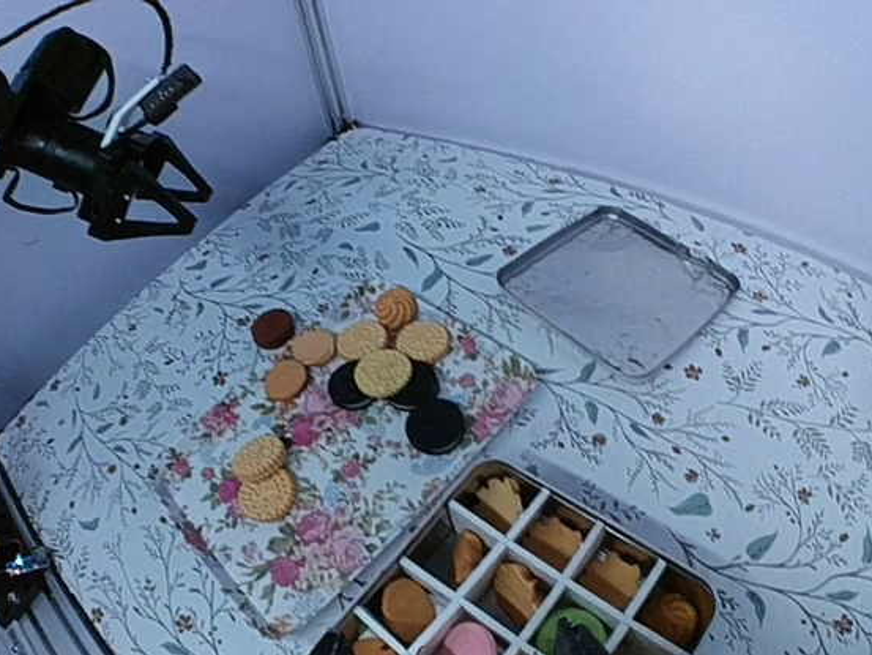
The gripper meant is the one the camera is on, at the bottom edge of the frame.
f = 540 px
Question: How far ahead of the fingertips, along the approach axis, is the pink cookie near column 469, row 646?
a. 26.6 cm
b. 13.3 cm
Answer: b.

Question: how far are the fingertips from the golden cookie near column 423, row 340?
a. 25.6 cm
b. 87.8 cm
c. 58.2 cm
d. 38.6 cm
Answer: d.

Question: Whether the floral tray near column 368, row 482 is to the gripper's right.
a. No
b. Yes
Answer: a.

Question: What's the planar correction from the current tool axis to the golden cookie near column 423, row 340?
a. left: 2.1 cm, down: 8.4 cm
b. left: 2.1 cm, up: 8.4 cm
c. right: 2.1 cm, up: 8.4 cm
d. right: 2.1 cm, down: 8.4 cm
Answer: a.

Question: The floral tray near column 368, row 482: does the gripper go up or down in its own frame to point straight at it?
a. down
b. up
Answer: a.

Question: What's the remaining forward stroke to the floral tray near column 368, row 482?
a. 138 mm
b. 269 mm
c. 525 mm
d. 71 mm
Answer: b.

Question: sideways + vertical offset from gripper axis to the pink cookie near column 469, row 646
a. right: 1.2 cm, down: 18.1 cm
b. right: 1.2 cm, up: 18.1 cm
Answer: a.

